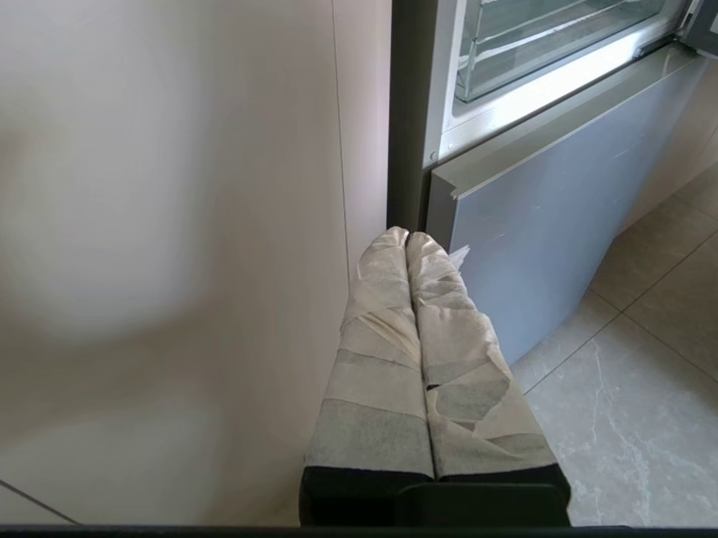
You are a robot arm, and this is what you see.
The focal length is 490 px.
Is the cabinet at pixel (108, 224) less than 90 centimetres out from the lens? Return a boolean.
True
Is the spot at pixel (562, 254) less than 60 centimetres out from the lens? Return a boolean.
False
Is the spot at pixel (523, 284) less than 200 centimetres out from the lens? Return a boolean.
True
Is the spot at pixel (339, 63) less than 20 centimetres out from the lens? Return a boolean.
False
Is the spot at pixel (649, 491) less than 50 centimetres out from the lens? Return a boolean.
False
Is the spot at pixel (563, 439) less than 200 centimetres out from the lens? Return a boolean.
True
